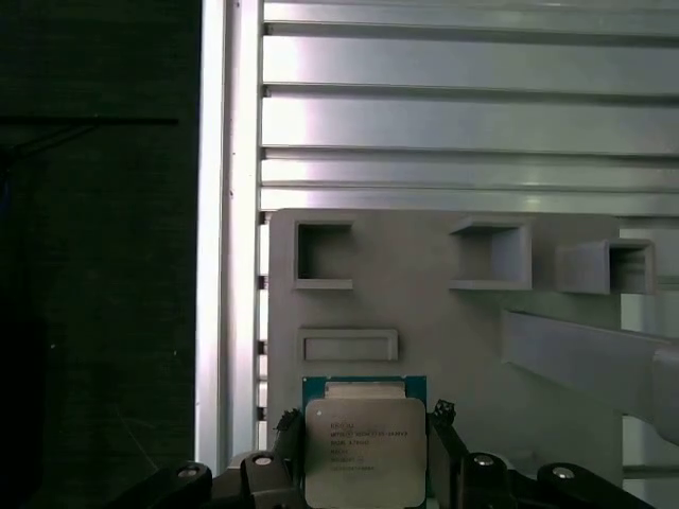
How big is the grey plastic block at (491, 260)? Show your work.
Physical span ≈ 3.8 cm
Endpoints: (491, 216), (491, 290)
Span in pixels = 290 − 216 = 74 px
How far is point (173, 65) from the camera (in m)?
1.103
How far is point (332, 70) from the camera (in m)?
0.264
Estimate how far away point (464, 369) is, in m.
0.254
